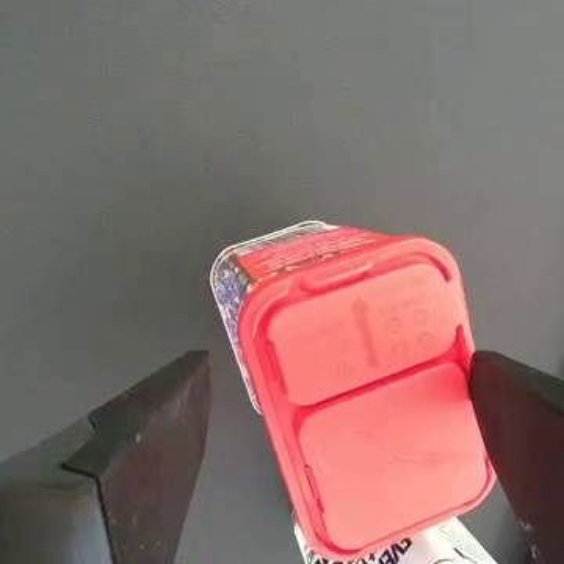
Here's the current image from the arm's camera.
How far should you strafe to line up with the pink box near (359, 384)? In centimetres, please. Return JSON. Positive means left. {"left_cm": -0.4}
